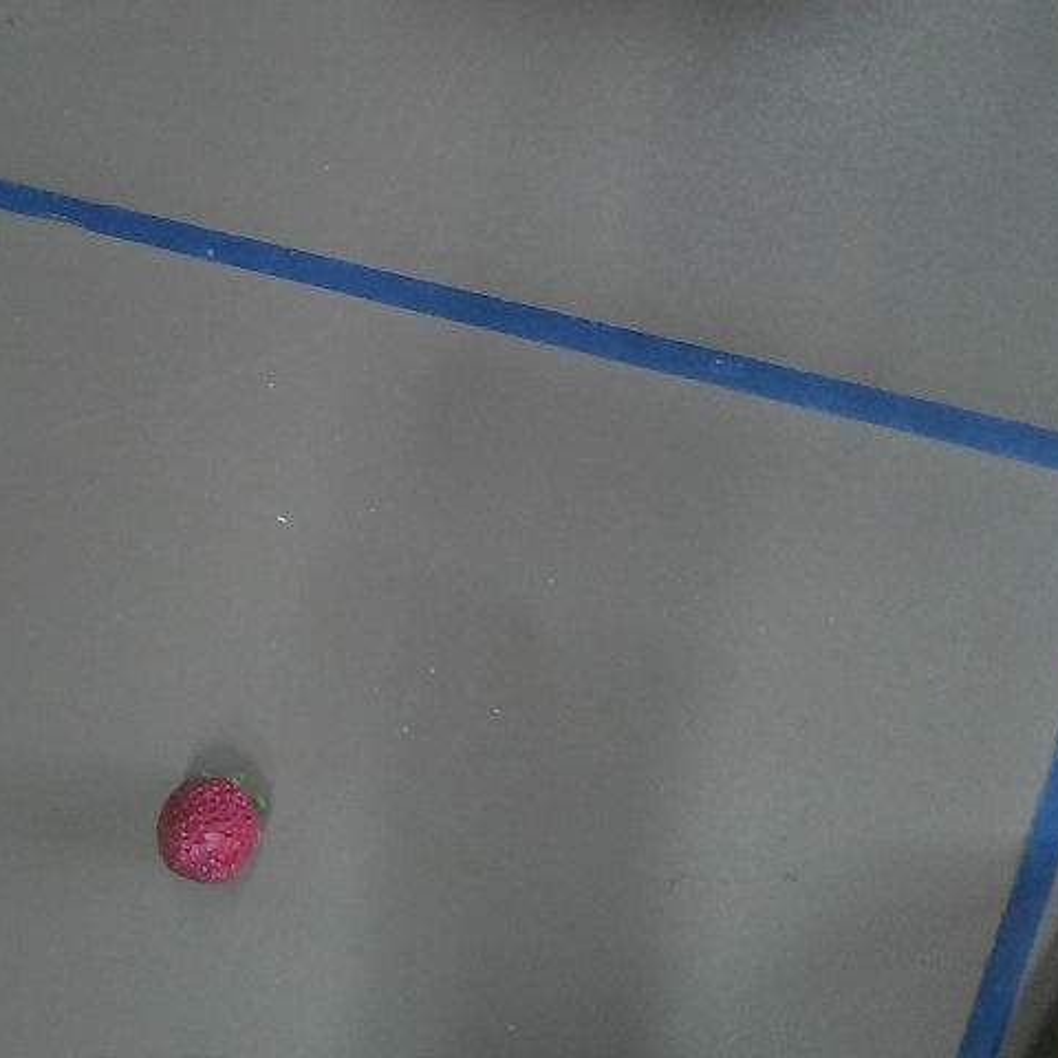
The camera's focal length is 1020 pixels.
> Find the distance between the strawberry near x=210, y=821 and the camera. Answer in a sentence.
From the viewpoint of this photo, the strawberry near x=210, y=821 is 30.3 cm away.
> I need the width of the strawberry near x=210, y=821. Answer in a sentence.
To fit around the strawberry near x=210, y=821, the fingers should spread 2.9 cm.
